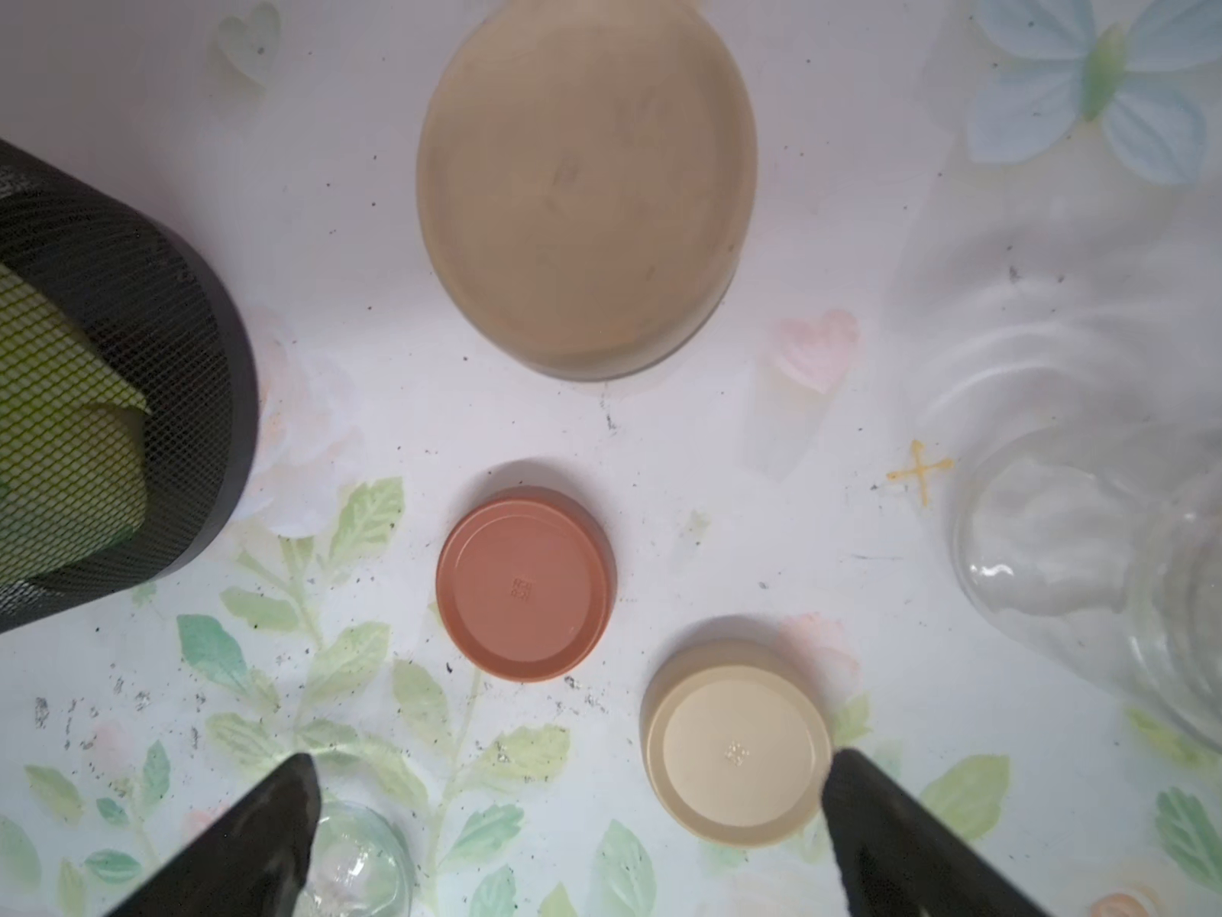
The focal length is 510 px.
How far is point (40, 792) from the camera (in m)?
0.303
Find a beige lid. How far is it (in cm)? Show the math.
Location: (587, 154)
Opposite edges: (417, 189), (754, 189)
Size in pixels = 754 - 417 = 337 px
True size ≈ 8.1 cm
Distance from the camera = focal length · true size / size in pixels = 510 · 8.1 / 337 = 12.3 cm
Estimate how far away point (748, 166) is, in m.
0.116
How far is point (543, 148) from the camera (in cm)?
12.4
